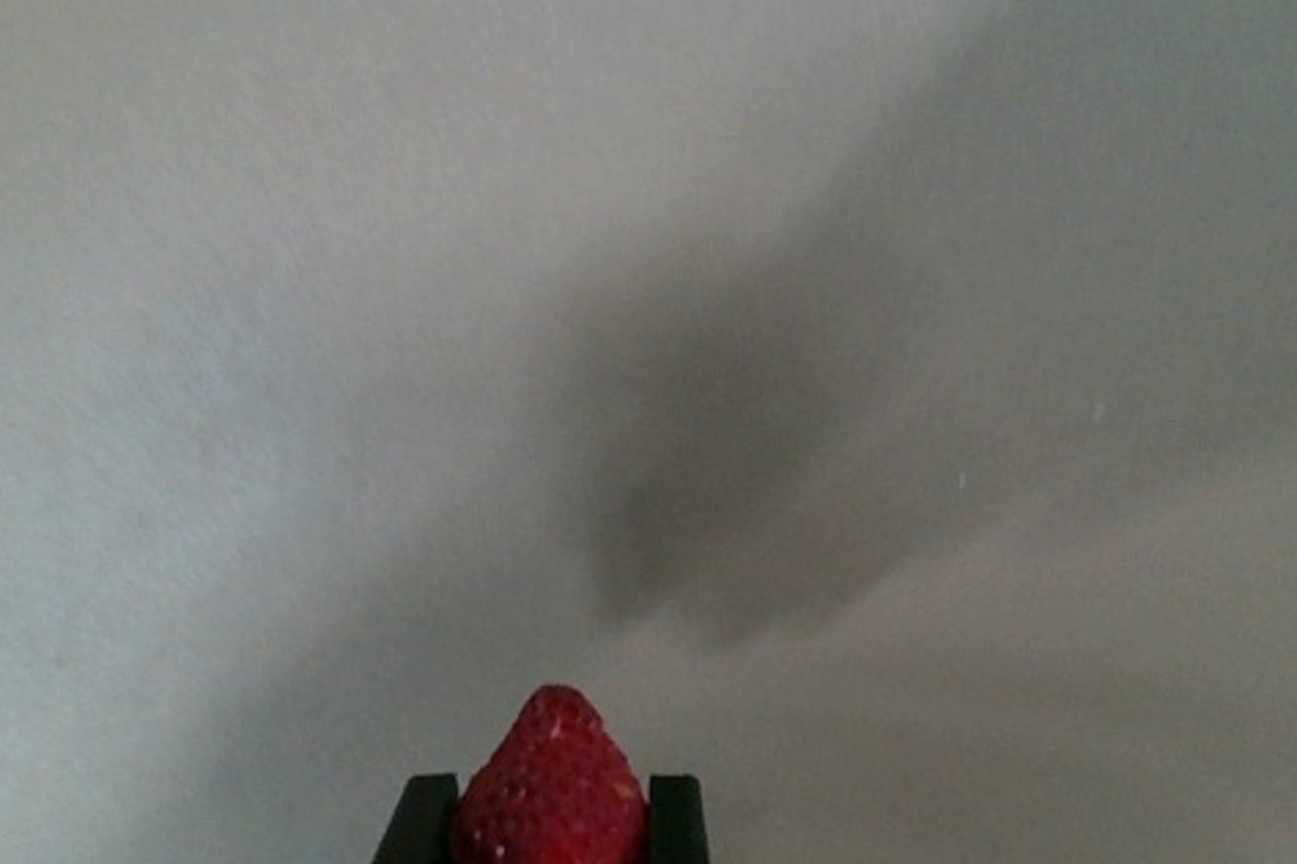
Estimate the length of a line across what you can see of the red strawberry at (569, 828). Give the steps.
Real size ≈ 2.6 cm
Edge pixels: (450, 833), (647, 826)
Apparent size = √((647 − 450)² + (833 − 826)²) = 197 px
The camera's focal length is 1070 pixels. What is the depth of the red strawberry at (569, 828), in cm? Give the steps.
Depth = focal length × real size / apparent size = 1070 × 2.6 / 197 = 14.1 cm
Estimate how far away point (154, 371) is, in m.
0.193
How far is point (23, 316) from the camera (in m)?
0.191
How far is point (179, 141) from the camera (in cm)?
18.0
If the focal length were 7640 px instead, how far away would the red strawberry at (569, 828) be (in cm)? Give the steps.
Depth = focal length × real size / apparent size = 7640 × 2.6 / 197 = 100.8 cm
